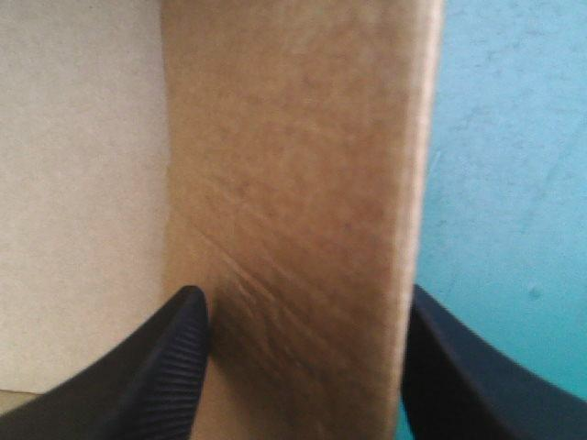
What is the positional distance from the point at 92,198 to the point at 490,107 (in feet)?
0.508

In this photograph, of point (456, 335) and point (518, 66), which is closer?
point (456, 335)

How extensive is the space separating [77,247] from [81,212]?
0.050ft

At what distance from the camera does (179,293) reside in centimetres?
11.2

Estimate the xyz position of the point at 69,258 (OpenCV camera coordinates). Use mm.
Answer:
(-91, 25, 186)

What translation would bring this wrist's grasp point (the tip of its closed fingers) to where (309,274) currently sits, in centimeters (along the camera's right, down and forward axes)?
(0.3, -1.4, -1.7)

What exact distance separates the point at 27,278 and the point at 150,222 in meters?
0.058

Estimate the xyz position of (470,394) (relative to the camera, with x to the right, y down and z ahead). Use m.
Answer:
(0.029, 0.032, 0.074)

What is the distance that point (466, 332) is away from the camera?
93 mm

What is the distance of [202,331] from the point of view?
113 millimetres

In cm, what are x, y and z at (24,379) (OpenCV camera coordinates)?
(-11.7, 7.9, 19.9)

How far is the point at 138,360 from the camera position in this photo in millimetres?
83

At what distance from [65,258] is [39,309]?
2.6cm

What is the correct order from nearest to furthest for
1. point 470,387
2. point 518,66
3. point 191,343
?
1. point 470,387
2. point 191,343
3. point 518,66

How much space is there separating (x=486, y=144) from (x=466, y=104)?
17mm

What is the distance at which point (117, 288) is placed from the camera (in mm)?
188

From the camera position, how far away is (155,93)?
0.169 metres

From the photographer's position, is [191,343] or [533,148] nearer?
[191,343]

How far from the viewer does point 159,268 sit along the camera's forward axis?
7.30 inches

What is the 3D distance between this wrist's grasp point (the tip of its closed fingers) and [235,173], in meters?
0.044

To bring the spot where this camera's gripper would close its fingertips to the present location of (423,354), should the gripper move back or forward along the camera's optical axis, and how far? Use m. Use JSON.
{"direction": "back", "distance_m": 0.025}

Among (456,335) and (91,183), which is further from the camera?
(91,183)

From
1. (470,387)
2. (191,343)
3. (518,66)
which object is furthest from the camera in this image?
(518,66)

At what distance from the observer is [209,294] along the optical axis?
15.0 cm

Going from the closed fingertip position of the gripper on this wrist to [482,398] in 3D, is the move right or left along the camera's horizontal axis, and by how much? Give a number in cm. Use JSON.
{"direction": "right", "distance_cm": 2.8}

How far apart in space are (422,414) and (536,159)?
0.112 meters

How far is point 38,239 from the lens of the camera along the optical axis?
18.5 centimetres
